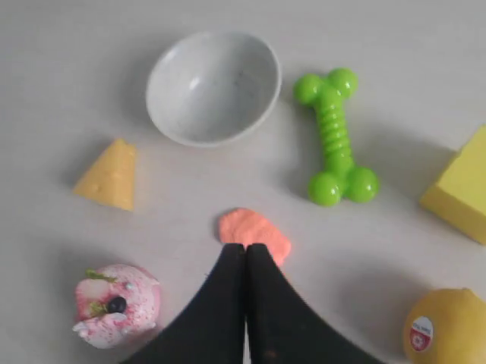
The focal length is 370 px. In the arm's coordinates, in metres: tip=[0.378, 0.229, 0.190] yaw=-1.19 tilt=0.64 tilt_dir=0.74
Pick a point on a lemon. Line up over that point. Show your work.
Lemon: at (444, 330)
Spot straight below the gripper: (300, 263)
Gap right in the image ≈ 0.093 m
Gap up in the image ≈ -0.038 m
Image right, in the arm's axes = (cos(yaw), sin(yaw)) = (cos(-1.19), sin(-1.19)) = (0.372, -0.928)
Image up, in the arm's axes = (-sin(yaw), cos(yaw)) = (0.928, 0.372)
Move = gap right × image right + gap up × image up = 0.093 × (0.372, -0.928) + (-0.038) × (0.928, 0.372) = (-0.001, -0.100) m
Target = tip + move = (0.378, 0.229) + (-0.001, -0.100) = (0.377, 0.129) m
Length of the move = √((-0.001)² + (-0.100)²) = 0.100 m
Lined up before moving (within 0.02 m)? 0.100 ≥ 0.02, so no
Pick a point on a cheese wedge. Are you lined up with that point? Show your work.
Cheese wedge: at (107, 183)
Spot straight below the gripper: (300, 263)
Gap right in the image ≈ -0.175 m
Gap up in the image ≈ 0.070 m
Image right, in the arm's axes = (cos(yaw), sin(yaw)) = (cos(-1.19), sin(-1.19)) = (0.372, -0.928)
Image up, in the arm's axes = (-sin(yaw), cos(yaw)) = (0.928, 0.372)
Move = gap right × image right + gap up × image up = -0.175 × (0.372, -0.928) + 0.070 × (0.928, 0.372) = (0.000, 0.188) m
Target = tip + move = (0.378, 0.229) + (0.000, 0.188) = (0.378, 0.417) m
Length of the move = √(0.000² + 0.188²) = 0.188 m
Lined up (within 0.02 m)? 0.188 ≥ 0.02, so no
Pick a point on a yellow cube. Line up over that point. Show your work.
Yellow cube: at (456, 197)
Spot straight below the gripper: (300, 263)
Gap right in the image ≈ 0.111 m
Gap up in the image ≈ 0.047 m
Image right, in the arm's axes = (cos(yaw), sin(yaw)) = (cos(-1.19), sin(-1.19)) = (0.372, -0.928)
Image up, in the arm's axes = (-sin(yaw), cos(yaw)) = (0.928, 0.372)
Move = gap right × image right + gap up × image up = 0.111 × (0.372, -0.928) + 0.047 × (0.928, 0.372) = (0.085, -0.086) m
Target = tip + move = (0.378, 0.229) + (0.085, -0.086) = (0.463, 0.143) m
Length of the move = √(0.085² + (-0.086)²) = 0.121 m
Lined up before moving (within 0.02 m)? 0.121 ≥ 0.02, so no
